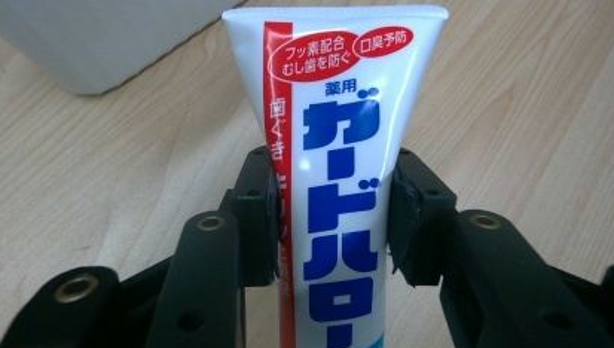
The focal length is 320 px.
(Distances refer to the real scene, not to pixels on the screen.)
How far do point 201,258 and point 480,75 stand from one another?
0.652 ft

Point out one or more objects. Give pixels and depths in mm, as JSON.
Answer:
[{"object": "toothpaste tube", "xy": [339, 182], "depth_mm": 88}]

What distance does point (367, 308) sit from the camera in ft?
0.309

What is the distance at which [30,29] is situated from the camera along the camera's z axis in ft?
0.430

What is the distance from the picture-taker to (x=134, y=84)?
0.587ft

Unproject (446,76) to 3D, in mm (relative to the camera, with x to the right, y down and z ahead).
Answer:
(84, -59, 194)

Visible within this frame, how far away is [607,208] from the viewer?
175 millimetres

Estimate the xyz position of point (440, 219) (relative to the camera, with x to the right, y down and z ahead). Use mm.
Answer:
(32, 11, 78)

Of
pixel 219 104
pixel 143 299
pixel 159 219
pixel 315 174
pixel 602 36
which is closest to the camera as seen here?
pixel 143 299

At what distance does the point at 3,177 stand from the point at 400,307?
205 mm

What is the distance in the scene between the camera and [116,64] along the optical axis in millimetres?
167

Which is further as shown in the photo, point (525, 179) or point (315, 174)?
point (525, 179)

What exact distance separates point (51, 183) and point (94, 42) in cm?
7.3

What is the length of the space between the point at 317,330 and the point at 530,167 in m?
0.156

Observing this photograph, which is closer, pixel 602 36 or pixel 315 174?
pixel 315 174

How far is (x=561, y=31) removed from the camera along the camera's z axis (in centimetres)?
21.1

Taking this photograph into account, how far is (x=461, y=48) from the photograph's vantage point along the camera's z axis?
0.661 feet

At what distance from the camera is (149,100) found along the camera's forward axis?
0.176m
